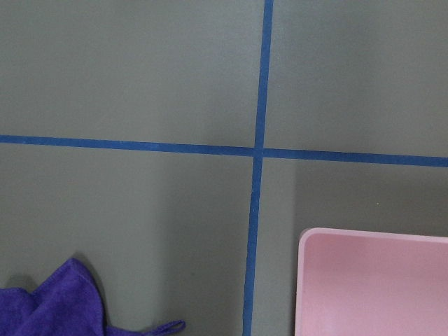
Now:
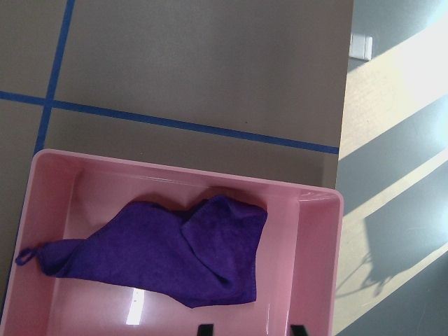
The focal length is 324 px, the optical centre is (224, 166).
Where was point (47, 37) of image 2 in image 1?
[247, 76]
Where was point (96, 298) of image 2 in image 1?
out of view
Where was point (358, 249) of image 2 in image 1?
out of view
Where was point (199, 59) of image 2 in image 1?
[439, 71]
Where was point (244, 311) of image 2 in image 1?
out of view
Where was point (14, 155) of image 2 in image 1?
[230, 217]
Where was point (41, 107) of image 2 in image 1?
[251, 158]
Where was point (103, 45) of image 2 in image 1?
[312, 74]
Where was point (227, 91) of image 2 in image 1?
out of view
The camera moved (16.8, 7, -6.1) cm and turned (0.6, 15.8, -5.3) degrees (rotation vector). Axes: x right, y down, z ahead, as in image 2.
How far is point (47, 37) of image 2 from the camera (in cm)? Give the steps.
In image 1: (247, 76)
Lens distortion: small
Without the rotation = (247, 76) rotated by (-0.6, -15.8, 5.3) degrees = (165, 77)
Shift in x = 165 - 47 = 118 px
Pixels from centre = 165 - 224 = -59 px
Depth = (focal length * move right - pixels from centre * move ahead) / shift = (324 * 16.8 - (-59) * (-6.1)) / 118 = (5443.2 - 359.9) / 118 = 5083.3 / 118 = 43.1 cm
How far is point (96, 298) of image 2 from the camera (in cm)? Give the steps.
In image 1: out of view, so can't triangulate
Depth ~ 39.9 cm
